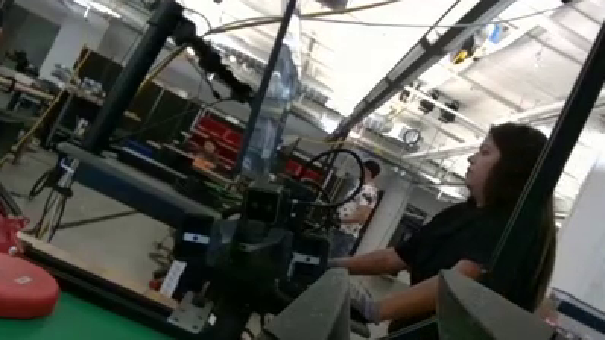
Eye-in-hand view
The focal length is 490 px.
In this image, the depth of point x=373, y=113 is roughly 503 centimeters.
Of point x=585, y=273 and point x=400, y=157, the camera is farther from point x=400, y=157.
The distance between the lens and point x=315, y=55 is 504 centimeters.
Point x=450, y=152 is at a depth of 516 centimeters.
Point x=523, y=240 is at a depth of 76 centimeters.
The image puts point x=20, y=41 at a depth of 461 centimeters.
